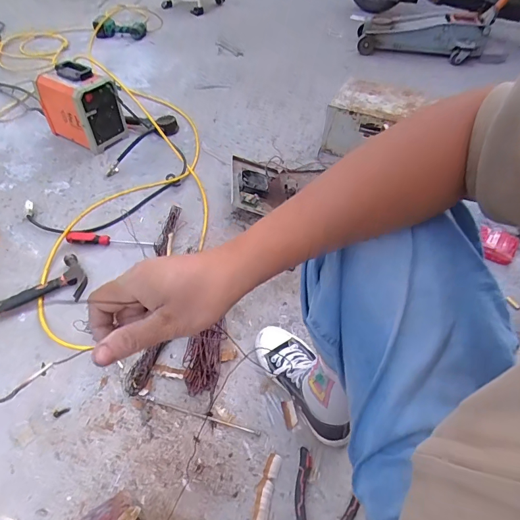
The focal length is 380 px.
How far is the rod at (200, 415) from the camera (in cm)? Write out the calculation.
Endpoints: (142, 397), (260, 435)
Physical size ≈ 23.2 cm
Apparent size = √((260 − 142)² + (435 − 397)²) = 124 px
Distance = focal length × physical size / apparent size = 380 × 23.2 / 124 = 71.1 cm
